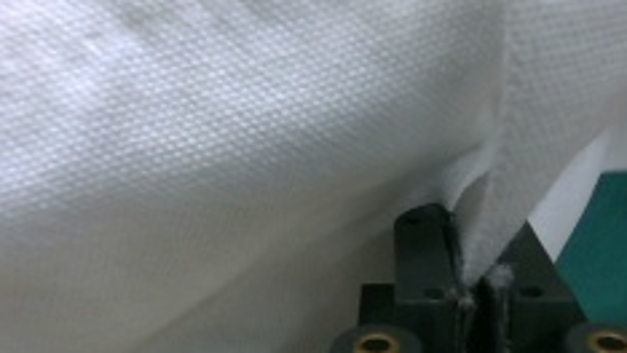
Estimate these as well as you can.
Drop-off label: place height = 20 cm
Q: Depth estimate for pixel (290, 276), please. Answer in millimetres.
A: 104
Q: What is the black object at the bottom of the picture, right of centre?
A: It is a robotic gripper with two black jaws.
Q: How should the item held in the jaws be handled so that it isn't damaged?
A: Pull gently, avoiding snags or tears.
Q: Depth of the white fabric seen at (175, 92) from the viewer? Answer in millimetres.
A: 80
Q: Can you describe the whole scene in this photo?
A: A close-up shows a pale, woven cloth filling most of the view, with a fold of it pinched between the black jaws of a gripper. A patch of green surface shows at the right edge.
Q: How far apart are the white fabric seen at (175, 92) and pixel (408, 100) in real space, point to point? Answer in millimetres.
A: 31
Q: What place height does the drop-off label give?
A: 20 cm
